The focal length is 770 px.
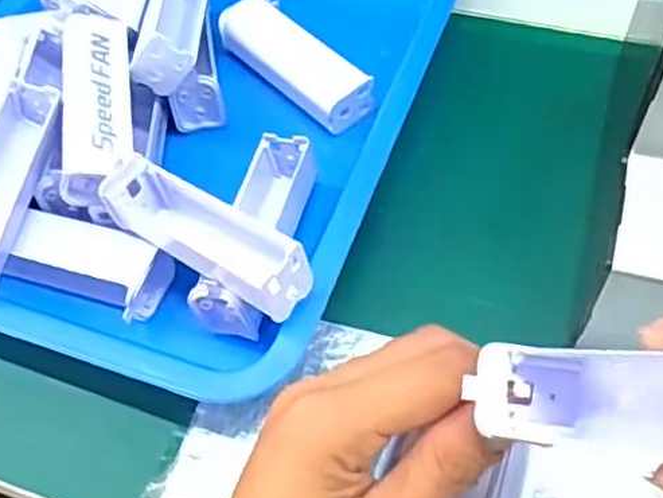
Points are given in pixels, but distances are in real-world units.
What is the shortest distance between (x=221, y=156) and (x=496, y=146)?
6.03 inches

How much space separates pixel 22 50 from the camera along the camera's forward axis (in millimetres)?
413

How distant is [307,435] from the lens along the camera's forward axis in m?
0.234

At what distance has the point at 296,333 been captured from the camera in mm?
329

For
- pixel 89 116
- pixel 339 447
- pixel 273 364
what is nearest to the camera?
pixel 339 447

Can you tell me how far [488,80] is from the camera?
460 mm

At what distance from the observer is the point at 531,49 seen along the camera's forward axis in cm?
46.4

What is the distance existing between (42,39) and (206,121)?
3.85 inches

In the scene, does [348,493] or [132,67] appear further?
[132,67]

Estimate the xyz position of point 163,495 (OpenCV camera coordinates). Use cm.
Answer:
(-7.1, 10.5, 32.7)

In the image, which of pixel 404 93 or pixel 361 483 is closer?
pixel 361 483

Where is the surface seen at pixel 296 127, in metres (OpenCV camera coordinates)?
(-0.020, -0.070, 0.444)

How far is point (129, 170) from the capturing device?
34.6 cm

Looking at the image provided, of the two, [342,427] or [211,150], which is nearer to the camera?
[342,427]

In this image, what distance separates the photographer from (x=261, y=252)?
1.030ft

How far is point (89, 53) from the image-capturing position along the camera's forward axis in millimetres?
391

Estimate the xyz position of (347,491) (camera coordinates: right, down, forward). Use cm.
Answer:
(0.5, 7.3, 23.2)

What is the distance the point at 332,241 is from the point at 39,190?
15.0 cm

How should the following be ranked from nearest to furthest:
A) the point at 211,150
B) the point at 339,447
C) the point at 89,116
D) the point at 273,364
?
the point at 339,447
the point at 273,364
the point at 89,116
the point at 211,150

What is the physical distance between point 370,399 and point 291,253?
91 mm

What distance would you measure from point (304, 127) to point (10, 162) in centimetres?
16.0

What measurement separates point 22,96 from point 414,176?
21.0 centimetres

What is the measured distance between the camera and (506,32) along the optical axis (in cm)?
47.8
